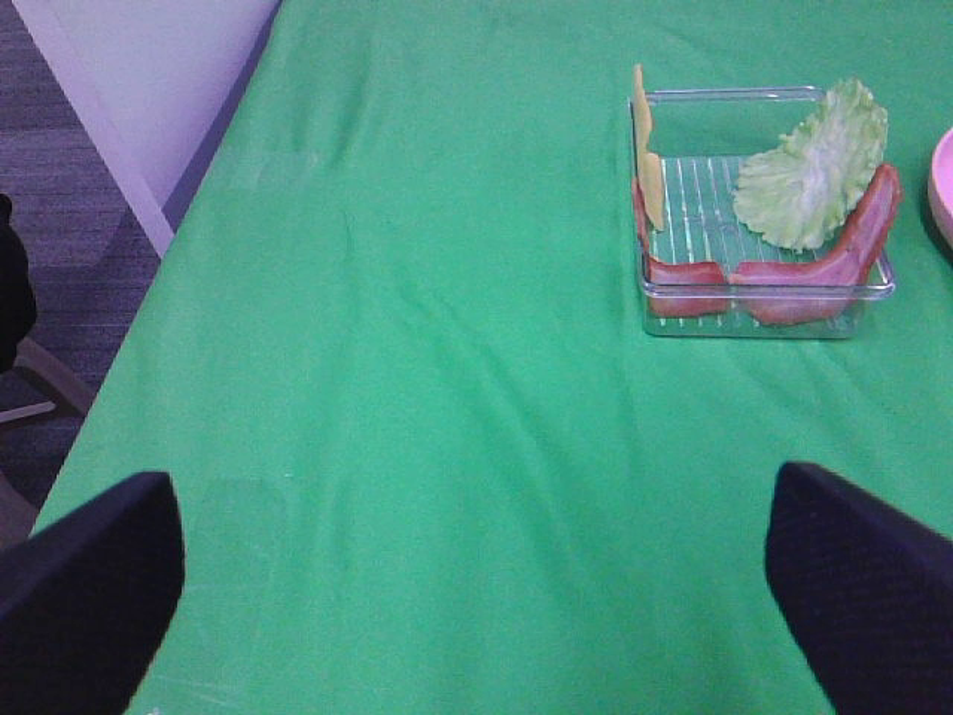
| hand lateral shift for the lettuce (cm; use signs: + is left) | -22 |
| the lettuce depth along approach from fingertips (cm) | 38 |
